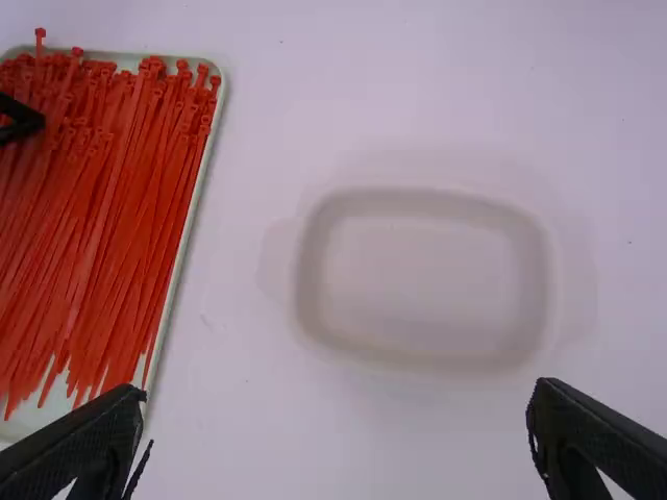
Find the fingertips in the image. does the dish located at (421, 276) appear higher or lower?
The dish located at (421, 276) is higher in the image.

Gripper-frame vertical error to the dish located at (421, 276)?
Go 8.8cm down.

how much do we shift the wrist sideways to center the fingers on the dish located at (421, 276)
From here, 6.8cm right.

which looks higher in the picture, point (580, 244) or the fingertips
Point (580, 244) is higher in the picture.

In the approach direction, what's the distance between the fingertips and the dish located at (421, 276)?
Looks like 22.1cm.

